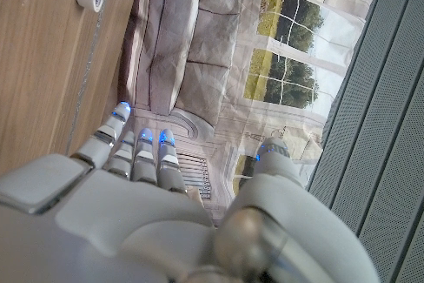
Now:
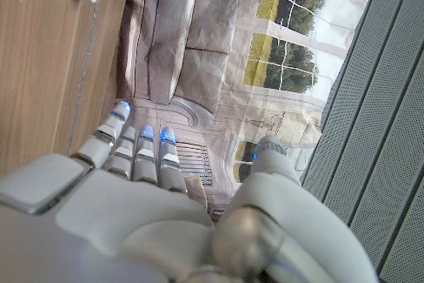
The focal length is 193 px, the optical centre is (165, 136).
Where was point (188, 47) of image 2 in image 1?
[189, 60]
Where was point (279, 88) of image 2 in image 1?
[279, 103]
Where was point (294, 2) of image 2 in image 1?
[293, 20]
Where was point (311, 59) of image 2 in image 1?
[311, 76]
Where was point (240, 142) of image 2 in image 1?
[240, 156]
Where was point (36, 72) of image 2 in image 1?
[34, 76]
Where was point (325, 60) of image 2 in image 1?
[325, 77]
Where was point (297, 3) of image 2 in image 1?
[296, 22]
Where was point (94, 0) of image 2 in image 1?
[97, 10]
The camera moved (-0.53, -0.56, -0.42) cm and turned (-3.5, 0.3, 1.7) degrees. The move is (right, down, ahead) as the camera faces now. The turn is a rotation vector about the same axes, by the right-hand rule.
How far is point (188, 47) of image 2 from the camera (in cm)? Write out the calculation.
Same point in image 1: (189, 60)
Lens distortion: small, but non-square pixels can throw off triangulation
Depth by eye ≈ 64.9 cm
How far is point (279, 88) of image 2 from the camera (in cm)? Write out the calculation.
Same point in image 1: (279, 103)
Lens distortion: small
With the camera's turn undone = (279, 103) rotated by (3.5, -0.3, -1.7) degrees = (278, 87)
Parallax in x = 278 − 279 = -1 px, too small to triangulate
Depth by eye ≈ 65.3 cm
